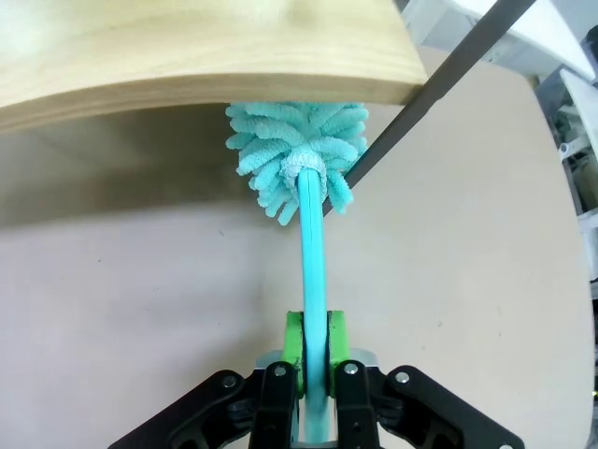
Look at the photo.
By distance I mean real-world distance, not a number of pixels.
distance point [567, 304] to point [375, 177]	251mm
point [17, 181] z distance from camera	229mm
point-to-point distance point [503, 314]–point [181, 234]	274mm
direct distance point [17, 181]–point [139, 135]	124mm
